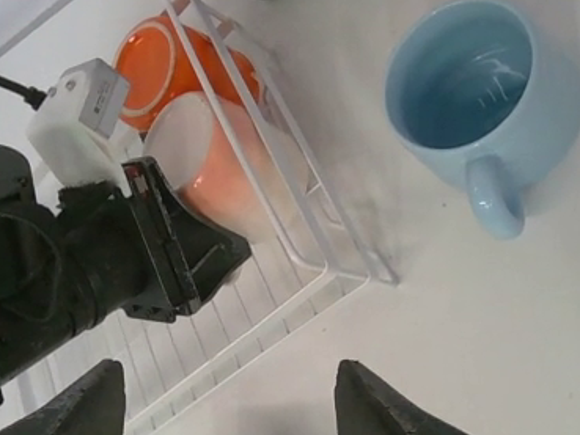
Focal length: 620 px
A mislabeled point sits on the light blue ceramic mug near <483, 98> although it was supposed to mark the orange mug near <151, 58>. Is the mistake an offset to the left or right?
right
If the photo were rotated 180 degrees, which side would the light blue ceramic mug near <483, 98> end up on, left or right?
left
